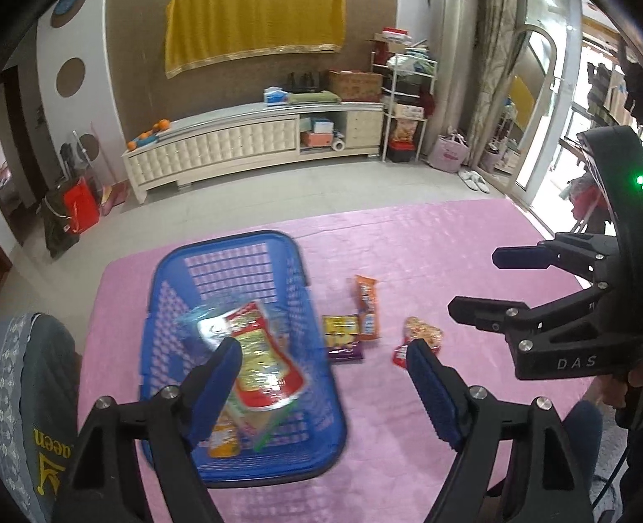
Please compute the straight-line distance between the white cabinet seen at <244, 142> and the orange packet seen at <223, 443>. Round it. Answer in a sentence. Answer: distance from the white cabinet seen at <244, 142> to the orange packet seen at <223, 443> is roughly 153 centimeters
Depth reading at the orange bar seen at <366, 306>? Round it. Answer in a sentence. Answer: In this image, the depth of the orange bar seen at <366, 306> is roughly 37 centimeters.
Identify whichever of the orange packet seen at <223, 443> and the white cabinet seen at <244, 142> lies farther from the camera. Answer in a sentence. Answer: Between the orange packet seen at <223, 443> and the white cabinet seen at <244, 142>, the more distant from the lens is the white cabinet.
depth check: the blue plastic basket seen at <169, 284> beyond the point at <417, 276>? Answer: Nope.
What depth does the camera see the point at <443, 314> at? Round it. Answer in a sentence. Answer: The distance between the lens and the point at <443, 314> is 38 centimeters.
Let me know the depth of the point at <493, 189>. Round it. Answer in a sentence. Answer: The point at <493, 189> sits 160 centimeters from the camera.
So how far away from us is the point at <331, 208> in this picture? Round it. Answer in a sentence. Answer: From the viewpoint of this photo, the point at <331, 208> is 130 centimeters away.
Of the point at <306, 110> and the point at <508, 398>, which lies nearer to the camera? Answer in a sentence. Answer: The point at <306, 110> and the point at <508, 398> differ in depth, and the closer of them is the point at <508, 398>.
